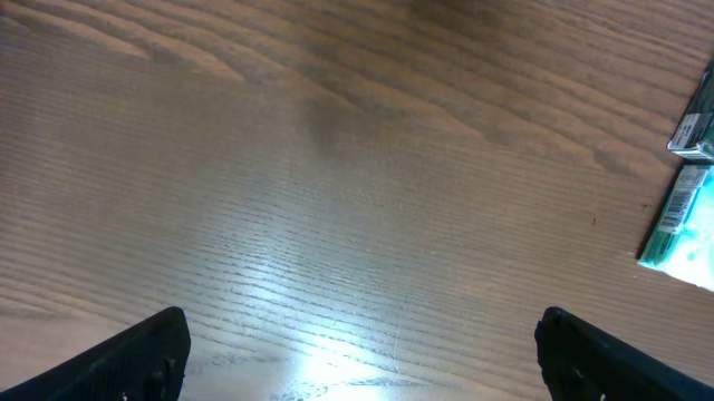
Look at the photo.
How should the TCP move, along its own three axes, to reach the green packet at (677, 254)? 20.8 cm right, then 6.2 cm down, then 12.5 cm forward
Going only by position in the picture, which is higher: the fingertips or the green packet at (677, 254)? the green packet at (677, 254)
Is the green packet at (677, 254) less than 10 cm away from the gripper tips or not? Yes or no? no
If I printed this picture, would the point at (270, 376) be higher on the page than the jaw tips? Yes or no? no
